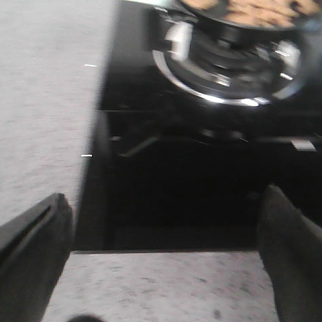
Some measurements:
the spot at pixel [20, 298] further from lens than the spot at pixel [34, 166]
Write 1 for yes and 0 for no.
0

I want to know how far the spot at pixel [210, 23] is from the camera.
0.286 metres

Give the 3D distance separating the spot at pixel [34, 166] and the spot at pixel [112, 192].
0.075 metres

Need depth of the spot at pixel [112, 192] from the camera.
0.281 metres

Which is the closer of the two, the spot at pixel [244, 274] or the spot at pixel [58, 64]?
the spot at pixel [244, 274]

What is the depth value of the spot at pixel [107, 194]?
0.280 metres

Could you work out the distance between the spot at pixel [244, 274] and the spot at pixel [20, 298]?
0.197 metres

